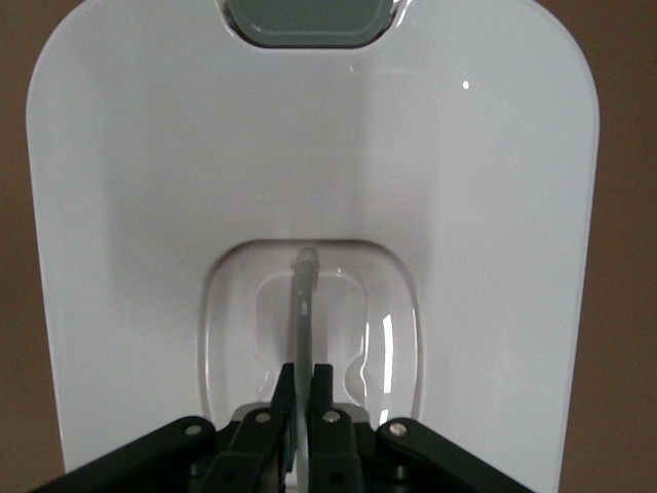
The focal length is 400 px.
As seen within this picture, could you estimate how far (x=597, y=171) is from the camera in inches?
7.64

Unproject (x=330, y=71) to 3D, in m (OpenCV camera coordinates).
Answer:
(-0.001, -0.068, 0.150)

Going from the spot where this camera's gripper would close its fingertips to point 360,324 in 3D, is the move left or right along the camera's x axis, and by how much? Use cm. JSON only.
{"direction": "right", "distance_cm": 2.3}

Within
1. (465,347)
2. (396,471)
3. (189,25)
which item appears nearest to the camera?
(396,471)

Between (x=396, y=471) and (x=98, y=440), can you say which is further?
(x=98, y=440)

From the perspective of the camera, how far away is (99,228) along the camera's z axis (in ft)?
0.535

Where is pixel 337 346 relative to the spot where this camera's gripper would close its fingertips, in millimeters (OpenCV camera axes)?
(13, -21, 6)

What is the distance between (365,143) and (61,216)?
0.128 m

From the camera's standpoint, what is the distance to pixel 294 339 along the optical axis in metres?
0.153

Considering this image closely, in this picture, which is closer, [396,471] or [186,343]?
[396,471]

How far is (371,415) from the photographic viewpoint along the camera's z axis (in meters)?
0.177

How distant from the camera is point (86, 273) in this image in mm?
167

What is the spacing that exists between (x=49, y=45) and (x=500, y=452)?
0.254 meters

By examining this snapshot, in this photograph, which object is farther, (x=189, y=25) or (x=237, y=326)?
(x=237, y=326)

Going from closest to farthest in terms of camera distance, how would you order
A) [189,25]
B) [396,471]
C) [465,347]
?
[396,471], [189,25], [465,347]

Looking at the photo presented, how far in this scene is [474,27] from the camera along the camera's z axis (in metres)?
0.146

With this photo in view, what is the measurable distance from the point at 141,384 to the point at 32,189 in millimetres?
99

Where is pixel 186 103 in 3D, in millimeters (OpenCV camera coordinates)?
(-56, -57, 154)

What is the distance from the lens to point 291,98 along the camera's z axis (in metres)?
0.152

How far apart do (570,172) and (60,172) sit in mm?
204

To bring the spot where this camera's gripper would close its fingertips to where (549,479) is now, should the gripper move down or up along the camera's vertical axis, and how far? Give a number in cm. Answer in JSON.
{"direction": "down", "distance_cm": 4.5}

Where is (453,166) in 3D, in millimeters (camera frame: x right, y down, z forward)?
(48, -33, 156)

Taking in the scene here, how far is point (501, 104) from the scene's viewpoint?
0.497ft

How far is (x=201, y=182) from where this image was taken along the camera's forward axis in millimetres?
160

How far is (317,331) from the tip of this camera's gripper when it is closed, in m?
0.029

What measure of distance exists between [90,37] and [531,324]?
0.209 metres

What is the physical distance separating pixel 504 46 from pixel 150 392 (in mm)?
205
